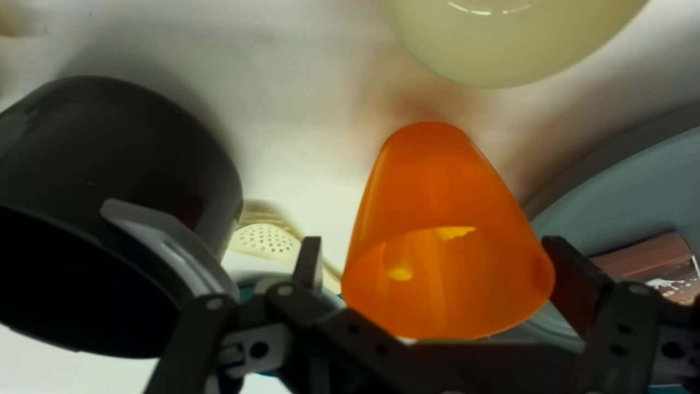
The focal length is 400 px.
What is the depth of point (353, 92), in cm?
18.2
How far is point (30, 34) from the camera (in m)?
0.172
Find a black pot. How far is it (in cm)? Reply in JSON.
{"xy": [100, 141], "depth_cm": 14.5}
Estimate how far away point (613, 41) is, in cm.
16.0
